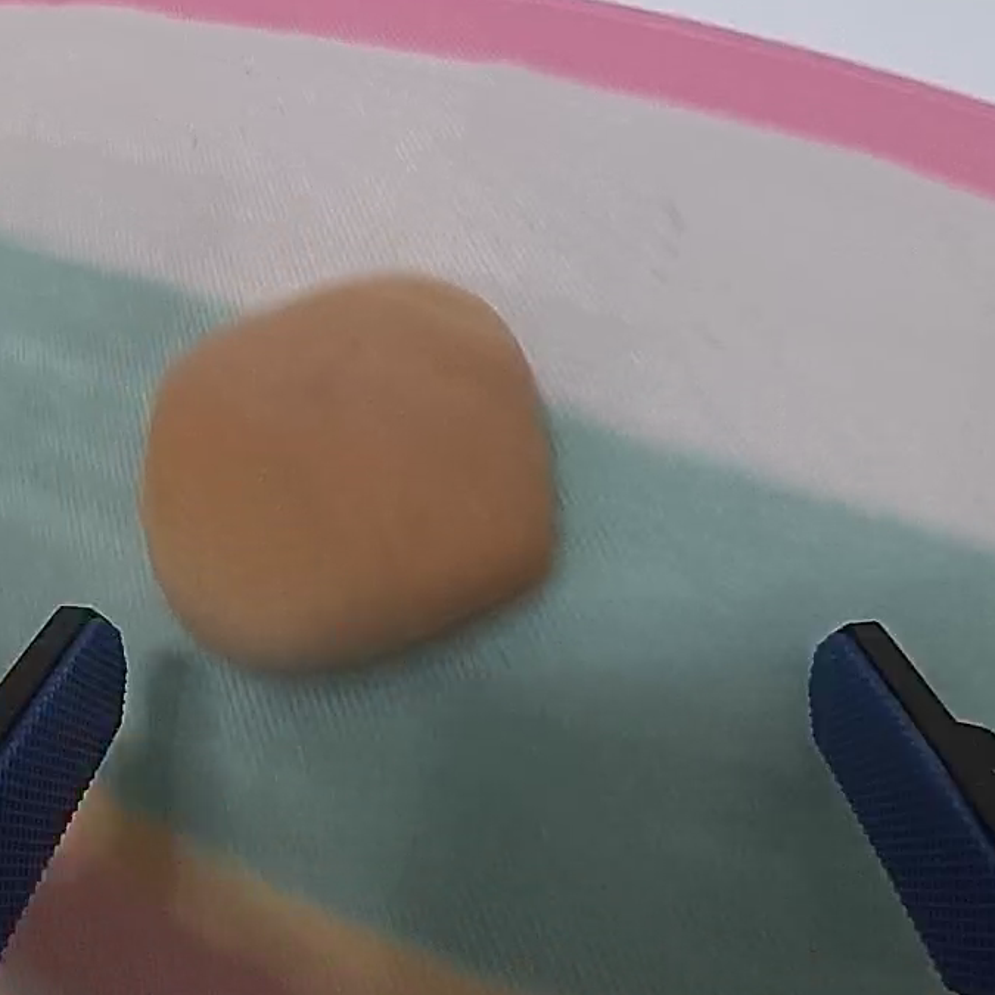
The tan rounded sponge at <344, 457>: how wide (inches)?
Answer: 2.4 in
